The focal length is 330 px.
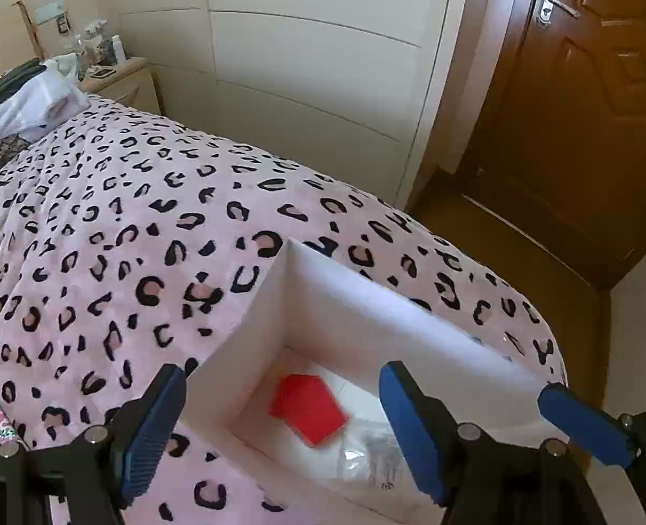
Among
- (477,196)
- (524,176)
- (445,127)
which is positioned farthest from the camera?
(477,196)

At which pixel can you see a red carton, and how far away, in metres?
(308, 407), 0.246 metres

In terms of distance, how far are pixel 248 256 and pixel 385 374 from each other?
0.27 metres

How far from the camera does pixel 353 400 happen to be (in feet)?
0.95

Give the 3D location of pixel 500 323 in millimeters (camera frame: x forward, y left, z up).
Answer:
(374, -231, -74)

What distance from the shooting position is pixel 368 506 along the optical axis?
0.24 metres

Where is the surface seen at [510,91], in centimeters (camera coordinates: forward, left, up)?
(91.4, -68.3, 60.7)

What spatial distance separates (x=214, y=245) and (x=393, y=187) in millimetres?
772

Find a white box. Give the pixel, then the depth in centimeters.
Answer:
(345,296), 18.2 centimeters

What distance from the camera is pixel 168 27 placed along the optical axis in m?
0.99

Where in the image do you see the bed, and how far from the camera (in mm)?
(78, 243), 354 mm

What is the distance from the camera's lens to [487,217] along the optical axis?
129.2 cm

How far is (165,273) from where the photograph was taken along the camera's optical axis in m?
0.33

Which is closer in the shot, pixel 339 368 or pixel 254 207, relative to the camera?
pixel 339 368

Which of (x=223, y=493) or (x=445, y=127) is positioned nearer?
(x=223, y=493)

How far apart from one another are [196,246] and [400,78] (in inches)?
27.31

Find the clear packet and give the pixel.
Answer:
(370,456)

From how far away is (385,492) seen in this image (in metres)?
0.24

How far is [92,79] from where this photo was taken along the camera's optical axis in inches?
39.75

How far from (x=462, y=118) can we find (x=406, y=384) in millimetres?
1275

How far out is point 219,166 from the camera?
1.510 ft
